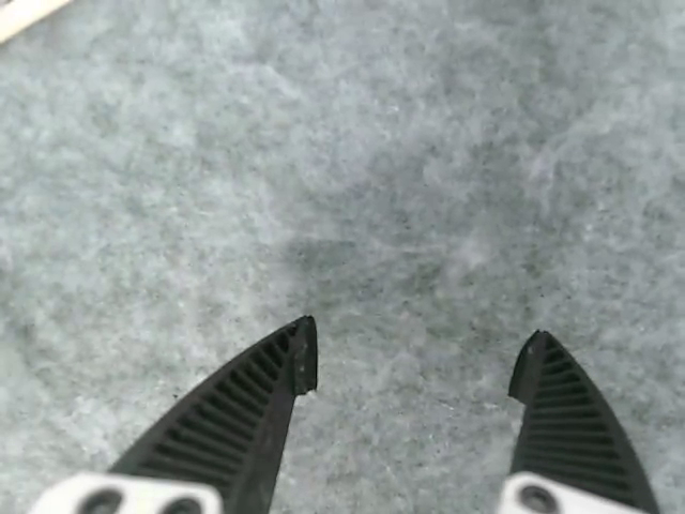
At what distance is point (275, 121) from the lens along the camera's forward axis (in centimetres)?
12.0

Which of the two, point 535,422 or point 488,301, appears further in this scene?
point 488,301

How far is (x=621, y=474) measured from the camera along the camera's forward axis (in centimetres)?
8.0

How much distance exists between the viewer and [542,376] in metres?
0.105

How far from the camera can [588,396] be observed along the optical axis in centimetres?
9.7

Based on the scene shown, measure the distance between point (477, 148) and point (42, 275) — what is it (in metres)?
0.117

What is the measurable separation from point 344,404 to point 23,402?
88 millimetres

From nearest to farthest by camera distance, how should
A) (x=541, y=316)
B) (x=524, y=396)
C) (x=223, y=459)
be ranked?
(x=223, y=459) < (x=524, y=396) < (x=541, y=316)

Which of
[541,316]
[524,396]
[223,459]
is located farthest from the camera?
[541,316]

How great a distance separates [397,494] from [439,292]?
5.8 centimetres

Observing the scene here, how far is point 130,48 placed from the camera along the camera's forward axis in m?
0.118

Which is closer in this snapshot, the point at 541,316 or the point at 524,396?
the point at 524,396

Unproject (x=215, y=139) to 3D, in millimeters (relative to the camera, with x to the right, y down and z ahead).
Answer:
(-34, -29, 121)

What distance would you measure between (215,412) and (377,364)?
0.170 ft

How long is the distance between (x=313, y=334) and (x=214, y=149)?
53mm

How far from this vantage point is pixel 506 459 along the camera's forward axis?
0.437 feet

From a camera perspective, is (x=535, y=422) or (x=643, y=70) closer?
(x=535, y=422)

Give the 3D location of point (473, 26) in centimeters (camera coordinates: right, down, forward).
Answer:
(2.9, -5.5, 11.5)

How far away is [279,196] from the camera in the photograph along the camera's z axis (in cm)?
12.2

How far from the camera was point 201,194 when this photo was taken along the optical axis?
0.403ft

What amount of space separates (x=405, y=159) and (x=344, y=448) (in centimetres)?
8.0

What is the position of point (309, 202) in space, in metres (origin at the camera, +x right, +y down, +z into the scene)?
(-0.011, -0.014, 0.123)

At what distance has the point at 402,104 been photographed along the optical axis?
11.8cm
